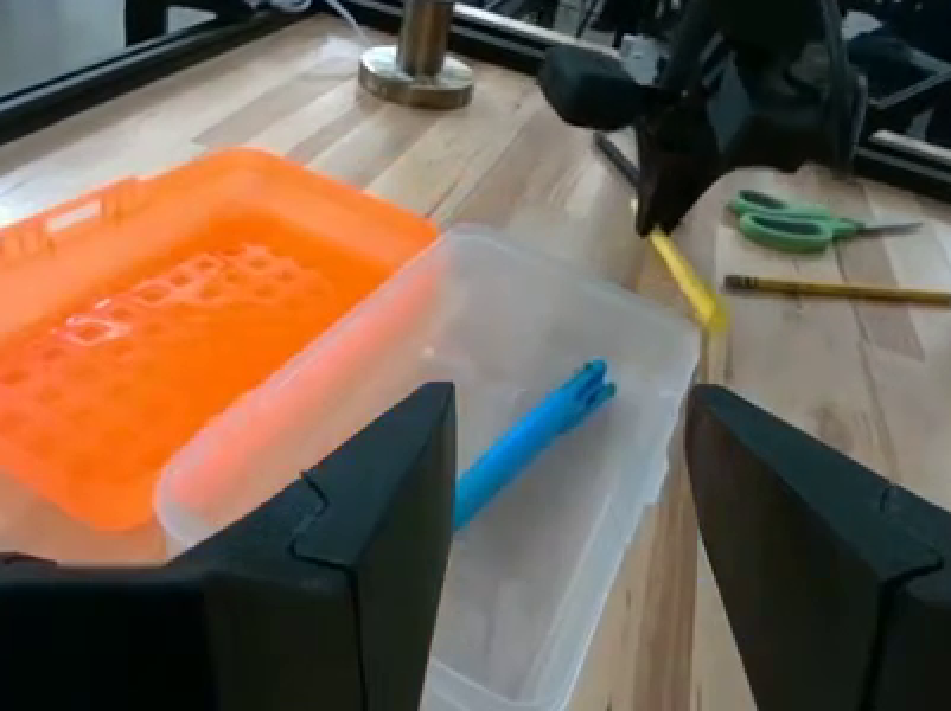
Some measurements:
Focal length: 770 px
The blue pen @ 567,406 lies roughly 22.0 cm from the fingertips.
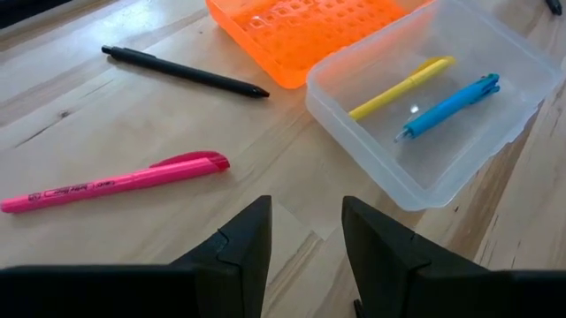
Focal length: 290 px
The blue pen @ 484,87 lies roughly 25.1 cm from the fingertips.
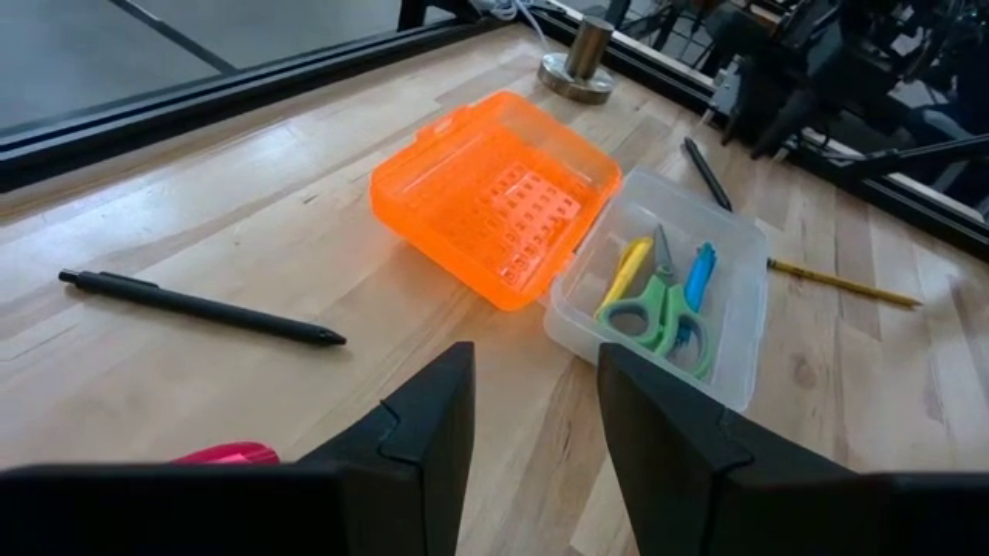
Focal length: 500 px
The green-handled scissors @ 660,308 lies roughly 25.3 cm from the fingertips.
